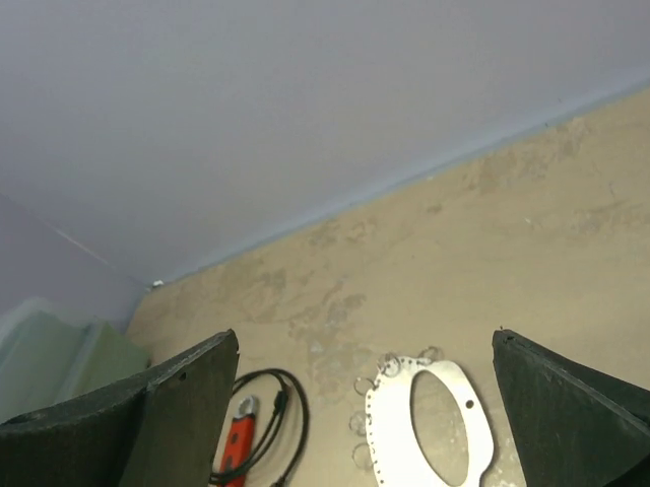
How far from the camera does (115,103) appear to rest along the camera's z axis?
0.674m

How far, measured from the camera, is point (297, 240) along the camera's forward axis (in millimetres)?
748

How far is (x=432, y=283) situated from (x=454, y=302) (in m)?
0.044

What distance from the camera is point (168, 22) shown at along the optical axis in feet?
1.860

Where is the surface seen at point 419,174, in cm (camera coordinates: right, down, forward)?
(14.5, -10.5, 65.9)

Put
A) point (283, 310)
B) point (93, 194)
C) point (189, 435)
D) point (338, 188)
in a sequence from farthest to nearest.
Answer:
point (93, 194), point (338, 188), point (283, 310), point (189, 435)

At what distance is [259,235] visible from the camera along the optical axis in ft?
2.744

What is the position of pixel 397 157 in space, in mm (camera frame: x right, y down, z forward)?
(111, -129, 661)

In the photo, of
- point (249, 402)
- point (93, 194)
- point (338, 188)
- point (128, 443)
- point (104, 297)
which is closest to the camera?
point (128, 443)

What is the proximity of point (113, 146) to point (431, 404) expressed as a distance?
62.6 cm

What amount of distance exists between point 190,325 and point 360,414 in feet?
1.415

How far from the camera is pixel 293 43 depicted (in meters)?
0.558

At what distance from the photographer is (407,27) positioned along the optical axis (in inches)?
20.39

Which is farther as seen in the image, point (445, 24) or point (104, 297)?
point (104, 297)

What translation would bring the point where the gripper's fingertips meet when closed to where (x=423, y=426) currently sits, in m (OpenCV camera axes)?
(0.079, 0.144, 0.257)

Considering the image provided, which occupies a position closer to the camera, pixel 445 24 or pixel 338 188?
pixel 445 24

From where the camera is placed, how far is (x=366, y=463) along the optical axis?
1.376 feet

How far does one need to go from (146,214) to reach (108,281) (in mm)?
236

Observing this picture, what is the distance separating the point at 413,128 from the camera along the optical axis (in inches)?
24.33

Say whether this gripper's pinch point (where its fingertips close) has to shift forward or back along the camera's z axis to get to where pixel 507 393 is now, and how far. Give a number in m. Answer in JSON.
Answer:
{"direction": "back", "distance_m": 0.023}

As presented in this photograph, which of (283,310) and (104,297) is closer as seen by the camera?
(283,310)

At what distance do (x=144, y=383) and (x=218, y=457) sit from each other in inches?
19.98

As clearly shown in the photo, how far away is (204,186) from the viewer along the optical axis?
0.770m

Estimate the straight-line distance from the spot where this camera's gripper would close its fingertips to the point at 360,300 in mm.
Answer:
419

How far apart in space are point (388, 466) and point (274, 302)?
329 mm

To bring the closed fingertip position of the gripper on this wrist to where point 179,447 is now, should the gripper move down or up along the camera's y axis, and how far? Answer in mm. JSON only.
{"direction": "down", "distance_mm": 19}

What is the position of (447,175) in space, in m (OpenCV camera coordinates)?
(0.173, -0.096, 0.608)
